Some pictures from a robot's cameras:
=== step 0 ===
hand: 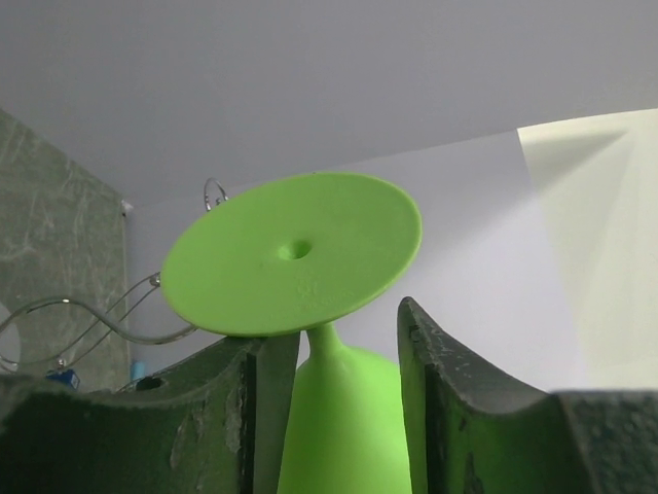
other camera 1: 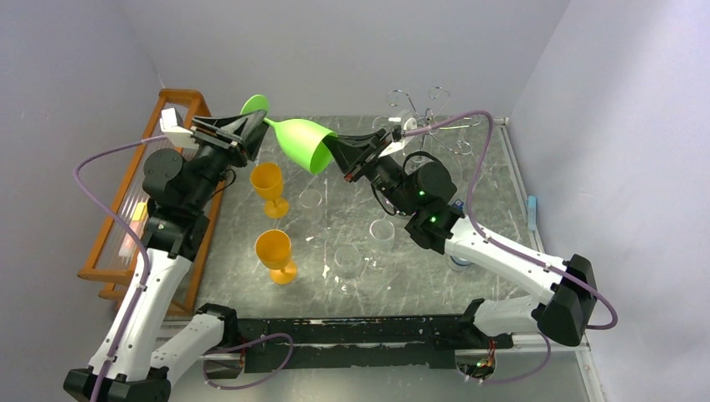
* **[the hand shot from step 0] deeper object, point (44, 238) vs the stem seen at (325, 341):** point (44, 238)
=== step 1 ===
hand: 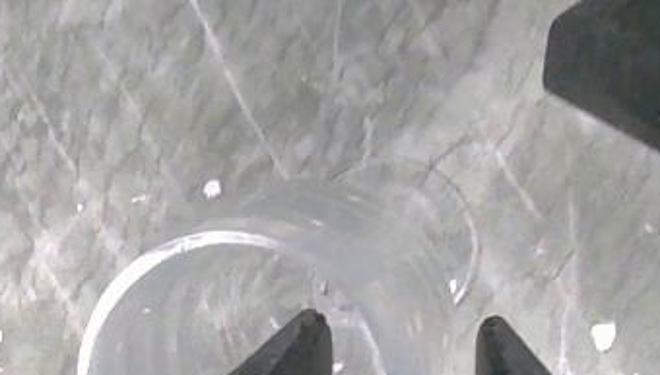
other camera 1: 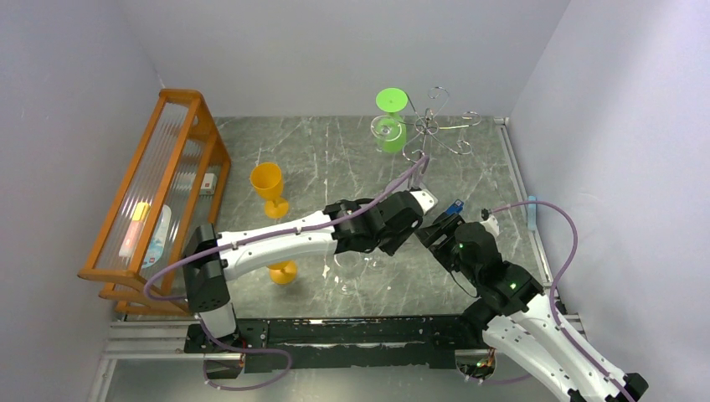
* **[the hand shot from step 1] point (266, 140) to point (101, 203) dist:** 7 cm
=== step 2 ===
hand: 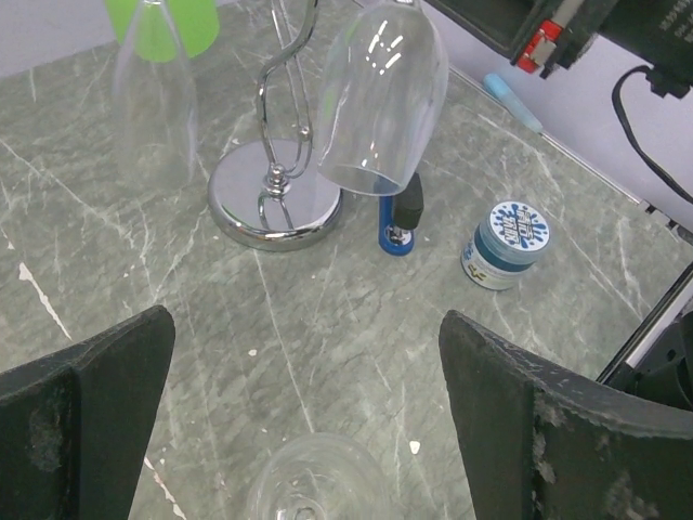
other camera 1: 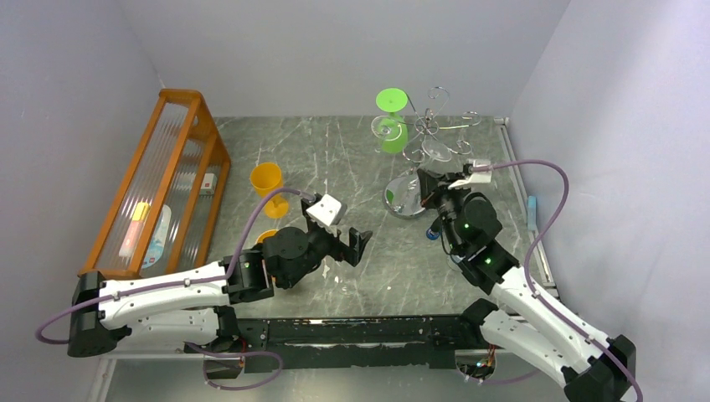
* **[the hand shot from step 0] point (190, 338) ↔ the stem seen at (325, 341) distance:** 84 cm
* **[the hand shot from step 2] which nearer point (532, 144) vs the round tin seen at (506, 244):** the round tin seen at (506, 244)
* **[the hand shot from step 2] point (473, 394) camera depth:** 12 cm
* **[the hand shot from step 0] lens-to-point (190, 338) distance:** 92 cm
